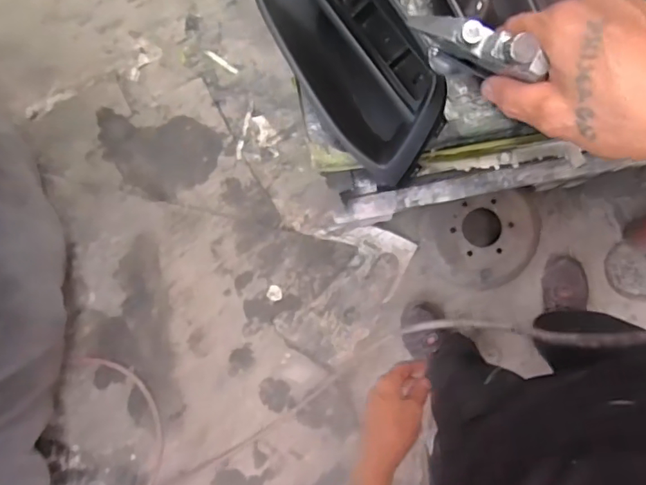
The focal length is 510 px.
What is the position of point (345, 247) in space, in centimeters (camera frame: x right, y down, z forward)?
(6.0, 1.0, 133.2)

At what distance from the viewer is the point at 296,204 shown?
136.1cm

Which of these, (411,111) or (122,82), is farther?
(122,82)

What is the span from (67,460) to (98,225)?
63.3cm

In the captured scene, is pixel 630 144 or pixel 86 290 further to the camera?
pixel 86 290

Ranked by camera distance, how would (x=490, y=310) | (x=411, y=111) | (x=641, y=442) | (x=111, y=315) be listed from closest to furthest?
(x=641, y=442)
(x=411, y=111)
(x=490, y=310)
(x=111, y=315)

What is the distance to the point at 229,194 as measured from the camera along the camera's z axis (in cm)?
138.9

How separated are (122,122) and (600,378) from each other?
138.2 centimetres

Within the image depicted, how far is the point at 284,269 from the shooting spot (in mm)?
1357

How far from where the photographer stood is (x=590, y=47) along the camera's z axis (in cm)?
24.0

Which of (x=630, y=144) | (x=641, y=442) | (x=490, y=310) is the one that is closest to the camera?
(x=630, y=144)

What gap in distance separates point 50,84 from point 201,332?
82.5 cm

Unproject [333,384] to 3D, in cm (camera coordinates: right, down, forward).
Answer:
(2.9, 35.6, 130.4)

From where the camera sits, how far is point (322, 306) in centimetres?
133.9

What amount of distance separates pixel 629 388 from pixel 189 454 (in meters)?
1.264

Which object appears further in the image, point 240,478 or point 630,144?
point 240,478

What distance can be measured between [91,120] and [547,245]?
50.22 inches

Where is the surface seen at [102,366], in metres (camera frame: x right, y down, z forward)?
(-0.585, 0.327, 1.422)

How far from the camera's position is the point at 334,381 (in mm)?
1301

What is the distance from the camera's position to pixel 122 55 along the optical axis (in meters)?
1.445

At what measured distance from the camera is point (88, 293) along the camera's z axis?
4.683 ft

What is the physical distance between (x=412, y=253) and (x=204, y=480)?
805 millimetres

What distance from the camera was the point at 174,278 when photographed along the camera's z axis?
1.408m
